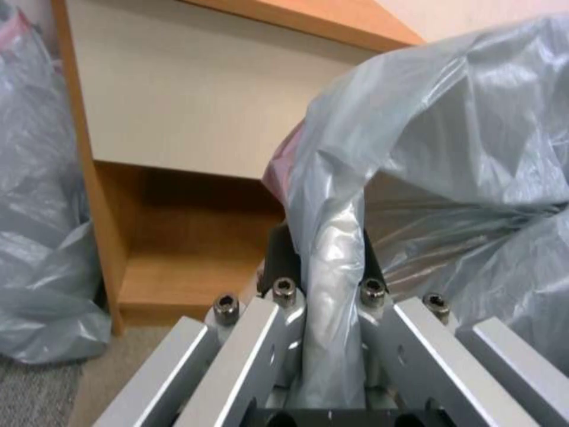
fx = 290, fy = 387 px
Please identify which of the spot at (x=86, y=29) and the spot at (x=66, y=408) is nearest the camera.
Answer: spot at (x=86, y=29)
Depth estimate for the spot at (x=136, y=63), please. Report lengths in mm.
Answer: 293
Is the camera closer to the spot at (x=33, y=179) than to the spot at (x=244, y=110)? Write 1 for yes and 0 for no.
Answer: 0
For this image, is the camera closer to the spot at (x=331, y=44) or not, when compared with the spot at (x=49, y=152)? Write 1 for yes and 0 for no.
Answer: 1
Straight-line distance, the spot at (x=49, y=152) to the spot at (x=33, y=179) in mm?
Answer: 35
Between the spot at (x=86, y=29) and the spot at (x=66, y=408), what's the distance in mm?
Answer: 400
